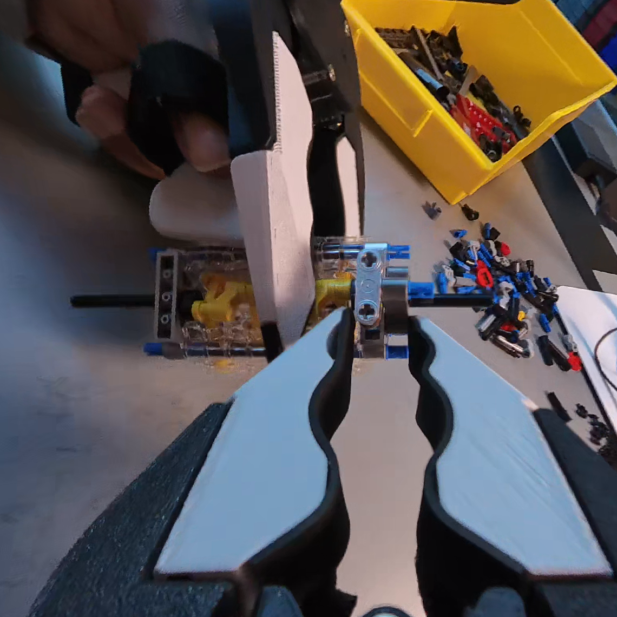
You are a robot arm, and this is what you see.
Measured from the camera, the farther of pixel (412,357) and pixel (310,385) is pixel (412,357).
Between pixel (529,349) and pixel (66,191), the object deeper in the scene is pixel (529,349).
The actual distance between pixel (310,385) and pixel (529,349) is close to 25.3 cm.
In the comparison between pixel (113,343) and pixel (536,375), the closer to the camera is pixel (113,343).
